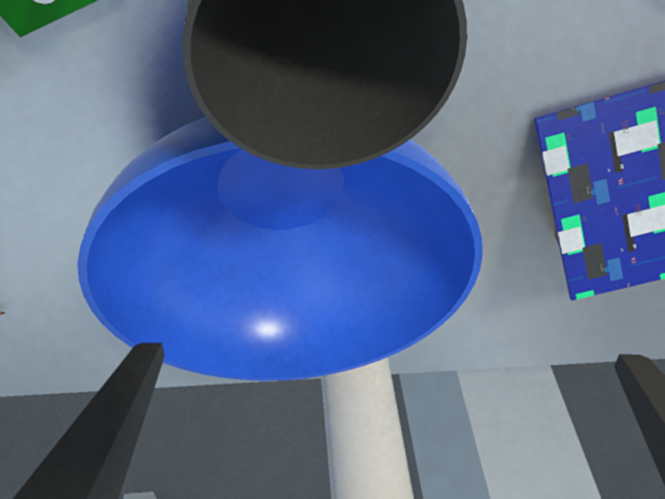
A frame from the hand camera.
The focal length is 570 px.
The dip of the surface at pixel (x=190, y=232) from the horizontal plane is 37 degrees.
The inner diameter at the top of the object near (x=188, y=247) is 0.239 m.
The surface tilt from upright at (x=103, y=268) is 15 degrees.
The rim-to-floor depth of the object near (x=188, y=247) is 0.093 m.
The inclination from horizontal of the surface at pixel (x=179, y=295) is 53 degrees.
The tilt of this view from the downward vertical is 51 degrees.
